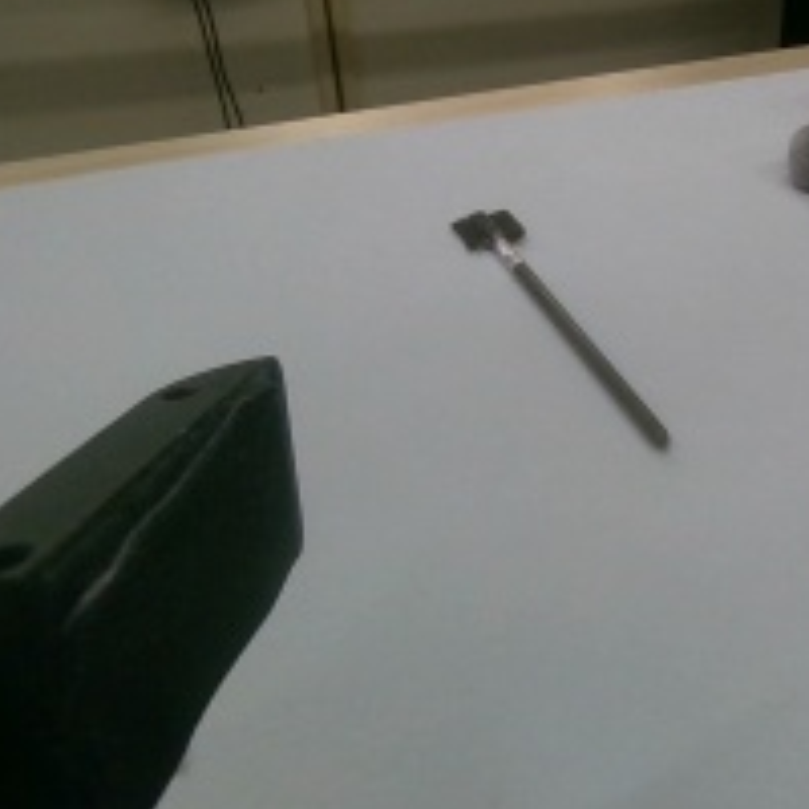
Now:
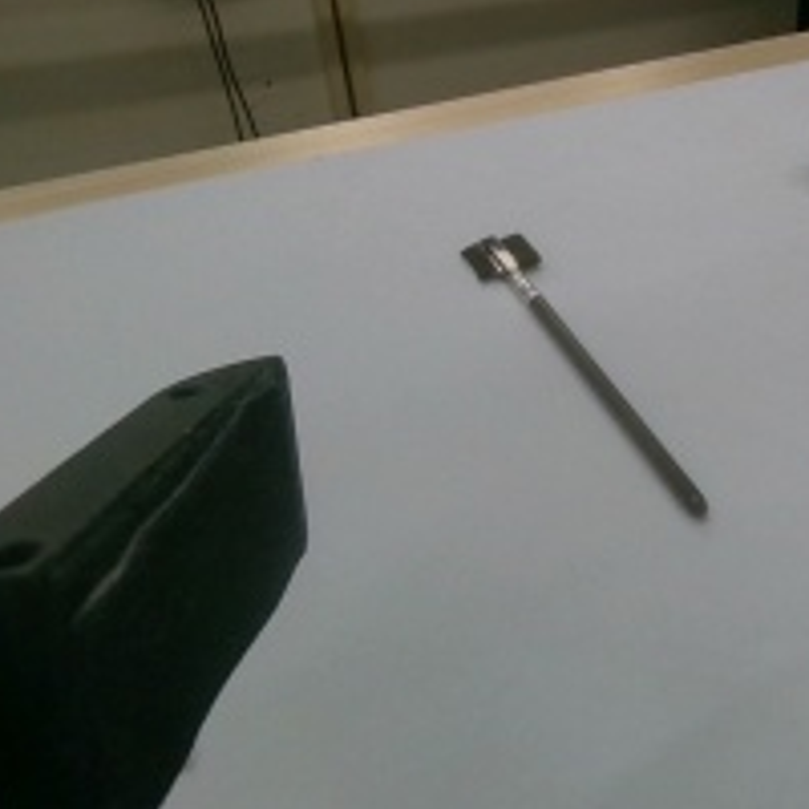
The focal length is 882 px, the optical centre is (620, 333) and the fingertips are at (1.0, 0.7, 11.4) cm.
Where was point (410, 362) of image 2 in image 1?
[400, 320]
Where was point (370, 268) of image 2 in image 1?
[362, 238]
